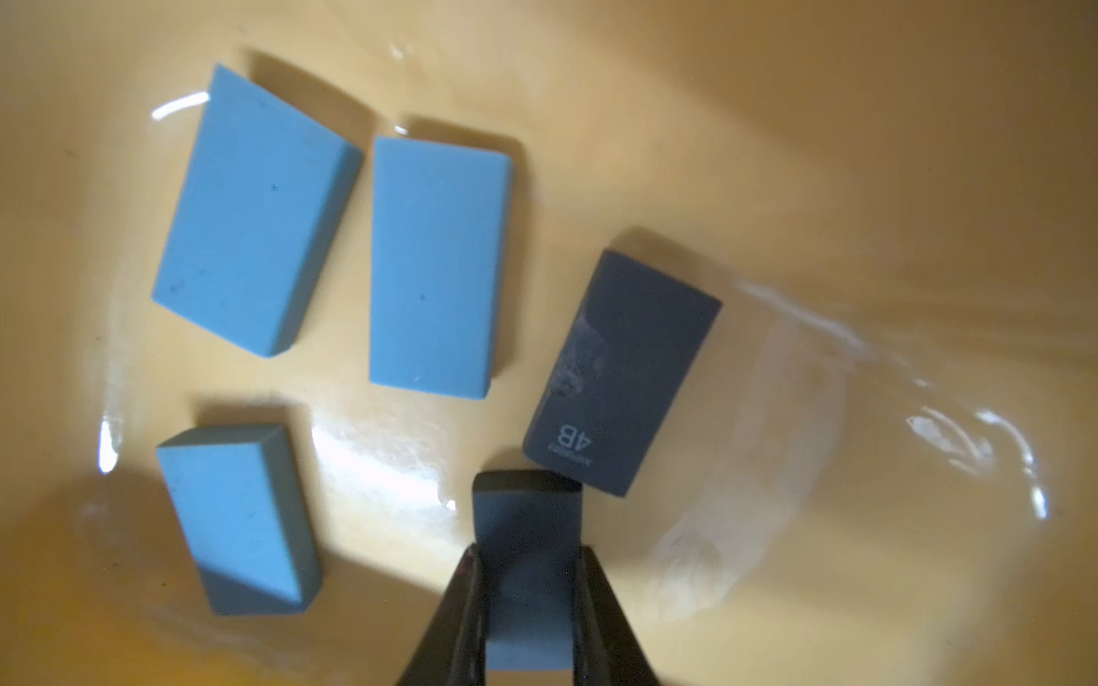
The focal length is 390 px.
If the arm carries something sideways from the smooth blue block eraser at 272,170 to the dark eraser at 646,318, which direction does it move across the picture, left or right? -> right
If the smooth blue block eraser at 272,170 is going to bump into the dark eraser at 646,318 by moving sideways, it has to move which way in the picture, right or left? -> right
